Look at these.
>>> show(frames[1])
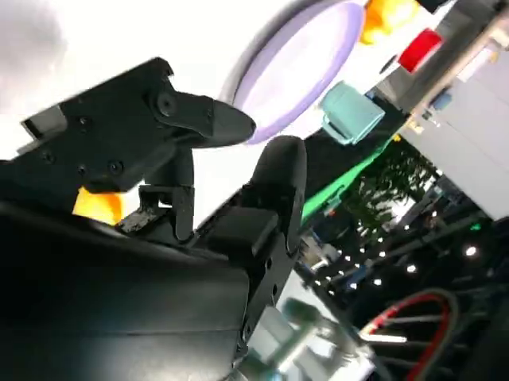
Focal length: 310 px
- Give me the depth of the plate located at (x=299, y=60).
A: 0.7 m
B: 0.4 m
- B: 0.4 m
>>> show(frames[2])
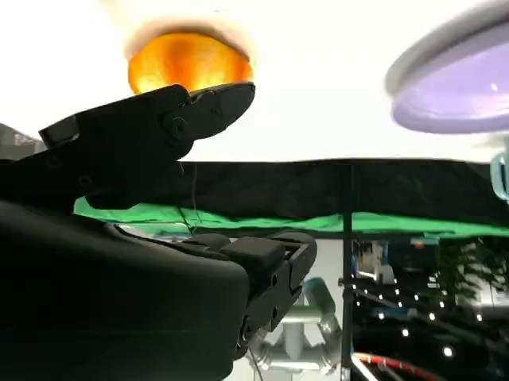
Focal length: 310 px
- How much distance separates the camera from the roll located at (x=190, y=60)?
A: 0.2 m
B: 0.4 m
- A: 0.2 m
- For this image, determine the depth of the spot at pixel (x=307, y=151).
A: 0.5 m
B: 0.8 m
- A: 0.5 m
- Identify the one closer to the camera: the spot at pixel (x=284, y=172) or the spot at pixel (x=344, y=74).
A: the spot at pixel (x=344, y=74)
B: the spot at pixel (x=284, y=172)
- A: the spot at pixel (x=344, y=74)
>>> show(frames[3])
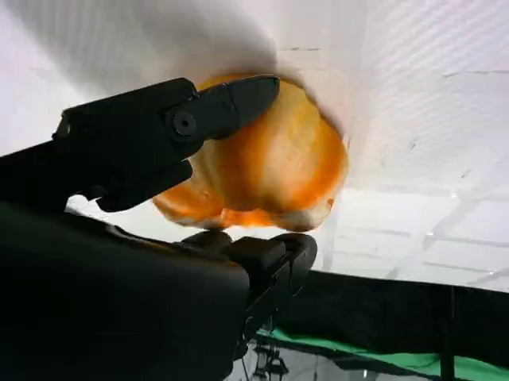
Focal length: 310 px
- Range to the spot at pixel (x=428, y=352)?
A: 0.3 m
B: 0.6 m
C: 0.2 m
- B: 0.6 m
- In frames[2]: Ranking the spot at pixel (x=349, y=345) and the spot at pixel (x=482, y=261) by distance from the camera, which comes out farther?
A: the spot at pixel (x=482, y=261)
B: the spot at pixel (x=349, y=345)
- A: the spot at pixel (x=482, y=261)
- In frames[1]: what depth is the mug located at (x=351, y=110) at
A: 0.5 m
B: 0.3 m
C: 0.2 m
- A: 0.5 m
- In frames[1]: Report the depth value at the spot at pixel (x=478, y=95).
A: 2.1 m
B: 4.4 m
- A: 2.1 m
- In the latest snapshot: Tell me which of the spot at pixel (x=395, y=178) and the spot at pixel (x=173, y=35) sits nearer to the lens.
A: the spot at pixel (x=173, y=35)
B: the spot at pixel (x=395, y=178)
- A: the spot at pixel (x=173, y=35)
